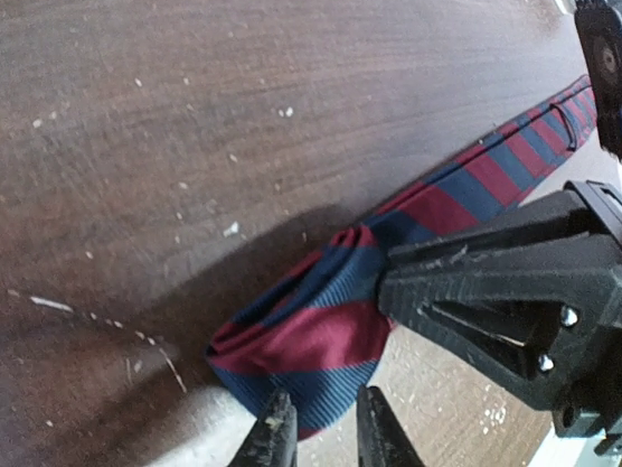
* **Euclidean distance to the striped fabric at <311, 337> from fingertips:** 2.0 centimeters
